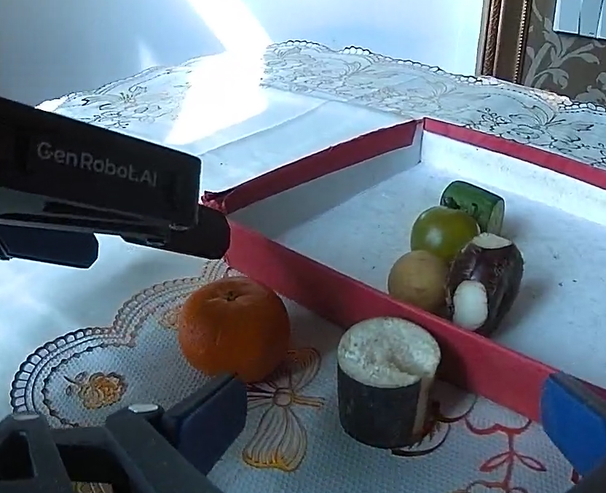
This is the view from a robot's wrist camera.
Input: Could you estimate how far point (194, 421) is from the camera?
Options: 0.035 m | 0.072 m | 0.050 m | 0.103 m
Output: 0.103 m
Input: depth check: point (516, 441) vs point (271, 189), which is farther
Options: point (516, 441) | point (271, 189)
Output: point (271, 189)
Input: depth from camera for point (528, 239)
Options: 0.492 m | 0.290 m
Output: 0.290 m
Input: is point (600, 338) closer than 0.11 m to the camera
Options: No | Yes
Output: No
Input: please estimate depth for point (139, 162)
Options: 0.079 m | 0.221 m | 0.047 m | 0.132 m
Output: 0.132 m
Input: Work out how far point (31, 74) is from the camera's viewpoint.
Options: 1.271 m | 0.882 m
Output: 0.882 m
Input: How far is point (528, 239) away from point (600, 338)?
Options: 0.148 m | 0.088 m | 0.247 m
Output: 0.088 m
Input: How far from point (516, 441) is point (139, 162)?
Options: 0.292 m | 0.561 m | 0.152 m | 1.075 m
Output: 0.152 m
